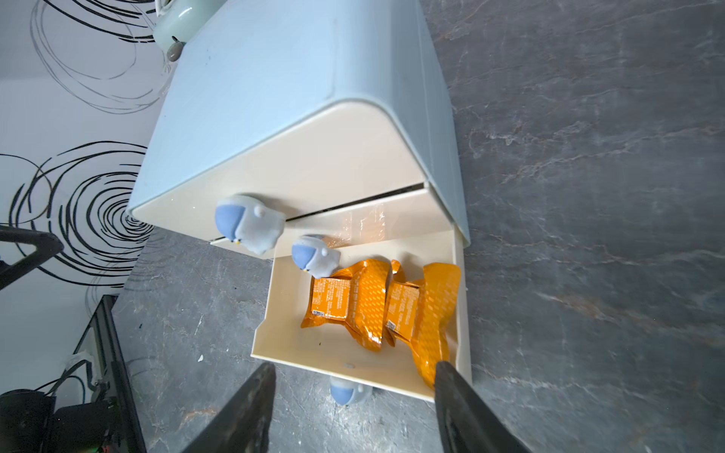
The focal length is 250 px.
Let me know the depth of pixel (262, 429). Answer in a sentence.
Along the camera's viewing axis, pixel (262, 429) is 0.082 meters out.

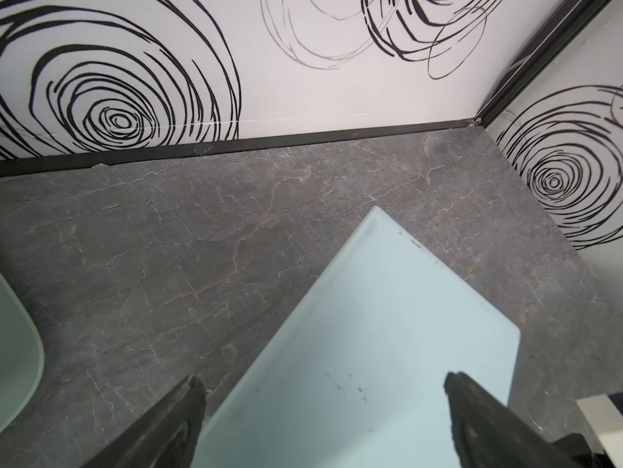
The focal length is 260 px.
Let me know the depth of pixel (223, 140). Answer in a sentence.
Along the camera's viewing axis, pixel (223, 140) is 0.414 meters out.

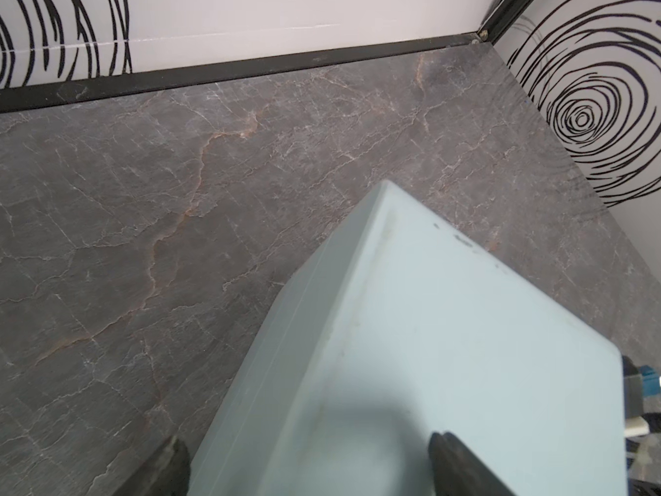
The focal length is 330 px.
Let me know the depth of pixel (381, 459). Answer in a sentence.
Along the camera's viewing axis, pixel (381, 459) is 0.090 meters out.

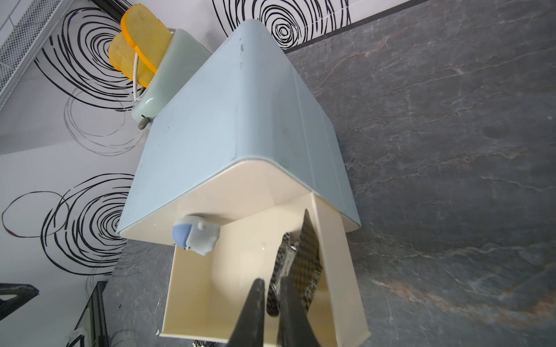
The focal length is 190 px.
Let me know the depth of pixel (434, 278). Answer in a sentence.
Along the camera's viewing axis, pixel (434, 278) is 0.153 meters out.

